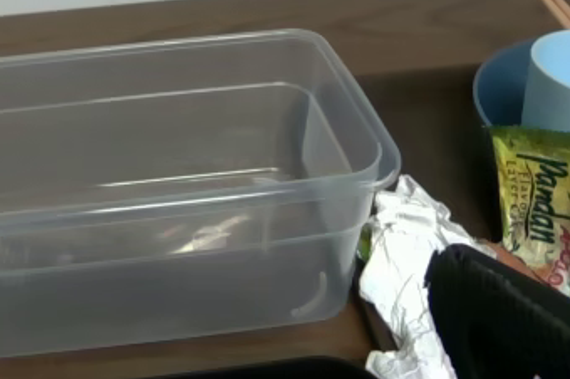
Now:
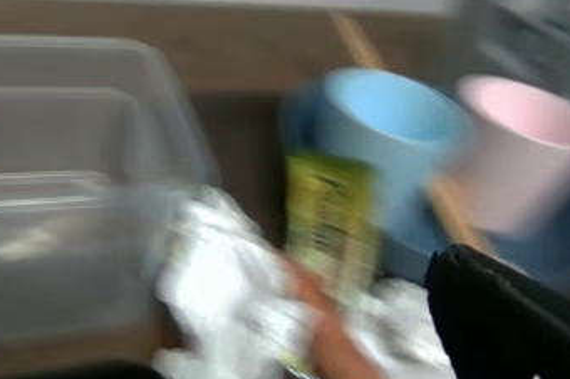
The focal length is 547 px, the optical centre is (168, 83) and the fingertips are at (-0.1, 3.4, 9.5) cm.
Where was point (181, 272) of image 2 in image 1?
[381, 268]
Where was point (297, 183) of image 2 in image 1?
[505, 166]
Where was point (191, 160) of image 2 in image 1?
[376, 147]
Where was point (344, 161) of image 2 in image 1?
[564, 138]
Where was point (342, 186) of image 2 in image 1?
[563, 166]
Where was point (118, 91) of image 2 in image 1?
[285, 82]
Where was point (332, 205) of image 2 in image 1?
[552, 188]
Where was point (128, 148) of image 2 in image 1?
[304, 140]
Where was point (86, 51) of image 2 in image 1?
[250, 44]
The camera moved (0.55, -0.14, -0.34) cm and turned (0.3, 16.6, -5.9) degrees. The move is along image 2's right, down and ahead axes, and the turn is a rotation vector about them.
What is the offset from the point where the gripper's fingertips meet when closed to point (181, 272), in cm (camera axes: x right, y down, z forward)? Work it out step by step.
In image 1: (381, 268)
Lens distortion: small, but the shift is too small to rely on once the turn is undone
Depth by eye ≈ 25.9 cm
Right of the camera = (x − centre x) × depth / focal length = (181 − 168) × 25.9 / 547 = 0.6 cm
Down from the camera = (y − centre y) × depth / focal length = (272 − 83) × 25.9 / 547 = 8.9 cm
From the fingertips = (right, down, depth) − fingertips = (0.6, 8.9, 25.9) − (-0.1, 3.4, 9.5) = (0.7, 5.5, 16.4) cm
Between the fingers? no
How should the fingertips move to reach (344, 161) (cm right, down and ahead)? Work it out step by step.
In image 1: (564, 138)
Lens distortion: small, but the shift is too small to rely on once the turn is undone
Depth by eye ≈ 28.4 cm
Right of the camera = (x − centre x) × depth / focal length = (344 − 168) × 28.4 / 547 = 9.1 cm
Down from the camera = (y − centre y) × depth / focal length = (161 − 83) × 28.4 / 547 = 4.0 cm
From the fingertips = (right, down, depth) − fingertips = (9.1, 4.0, 28.4) − (-0.1, 3.4, 9.5) = (9.2, 0.6, 18.9) cm
Between the fingers? no
